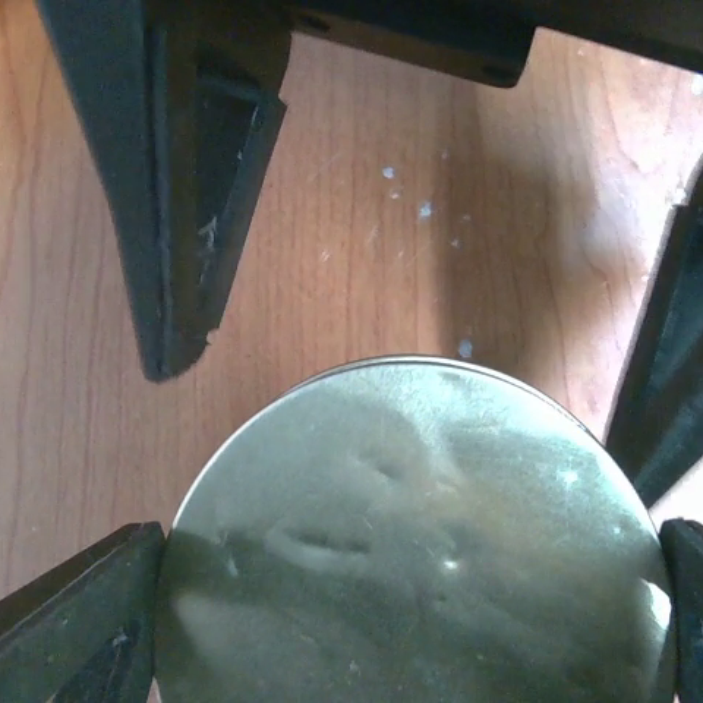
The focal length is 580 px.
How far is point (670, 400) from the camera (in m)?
0.098
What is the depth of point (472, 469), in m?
0.090
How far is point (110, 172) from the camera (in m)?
0.084
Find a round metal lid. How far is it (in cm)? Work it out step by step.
Pixel: (415, 533)
Edge pixels: (173, 530), (653, 530)
Apparent size = 653 - 173 = 480 px
Real size ≈ 7.5 cm
Distance = focal length * real size / apparent size = 580 * 7.5 / 480 = 9.1 cm
